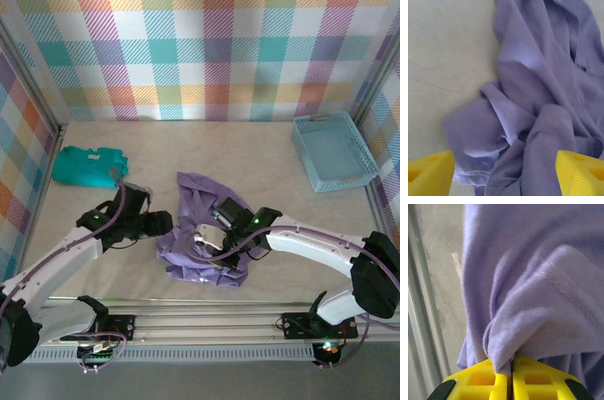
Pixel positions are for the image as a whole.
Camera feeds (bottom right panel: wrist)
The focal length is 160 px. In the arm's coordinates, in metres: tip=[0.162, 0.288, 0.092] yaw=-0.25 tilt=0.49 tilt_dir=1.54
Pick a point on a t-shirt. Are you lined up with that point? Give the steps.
T-shirt: pixel (562, 294)
Spot straight below the gripper: (518, 336)
Error right in the image ≈ 0.024 m
Error up in the image ≈ 0.038 m
Image right, in the arm's axes = (cos(yaw), sin(yaw)) = (cos(-0.25), sin(-0.25)) = (0.969, -0.247)
Image up, in the arm's axes = (-sin(yaw), cos(yaw)) = (0.247, 0.969)
Move = error right × image right + error up × image up = 0.024 × (0.969, -0.247) + 0.038 × (0.247, 0.969) = (0.033, 0.031) m
Goal = tip + move = (0.162, 0.288) + (0.033, 0.031) = (0.195, 0.319) m
Length of the move = √(0.033² + 0.031²) = 0.045 m
Lined up (within 0.02 m)? 0.045 ≥ 0.02, so no
